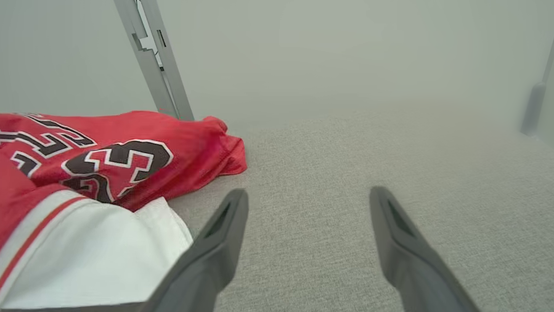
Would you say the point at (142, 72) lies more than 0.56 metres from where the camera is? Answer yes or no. yes
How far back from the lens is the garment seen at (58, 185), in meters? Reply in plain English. The garment seen at (58, 185) is at a depth of 0.230 metres.
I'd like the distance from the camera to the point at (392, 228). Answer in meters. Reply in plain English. The point at (392, 228) lies at roughly 0.086 metres from the camera.
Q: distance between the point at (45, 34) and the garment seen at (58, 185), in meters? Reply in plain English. The distance of the point at (45, 34) from the garment seen at (58, 185) is about 0.612 metres.
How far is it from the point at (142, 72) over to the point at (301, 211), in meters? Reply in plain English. A straight line from the point at (142, 72) to the point at (301, 211) would be 0.597 metres long.
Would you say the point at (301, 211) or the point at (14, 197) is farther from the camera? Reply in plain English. Of the point at (301, 211) and the point at (14, 197), the one with the larger depth is the point at (301, 211).
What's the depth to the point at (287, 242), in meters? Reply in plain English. The point at (287, 242) is at a depth of 0.253 metres.
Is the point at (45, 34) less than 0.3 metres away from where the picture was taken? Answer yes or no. no
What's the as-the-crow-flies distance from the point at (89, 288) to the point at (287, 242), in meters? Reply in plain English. A straight line from the point at (89, 288) to the point at (287, 242) would be 0.144 metres long.
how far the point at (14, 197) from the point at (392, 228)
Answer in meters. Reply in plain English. The distance separating the point at (14, 197) and the point at (392, 228) is roughly 0.249 metres.
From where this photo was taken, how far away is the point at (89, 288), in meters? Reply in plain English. Seen from the camera, the point at (89, 288) lies at a depth of 0.206 metres.
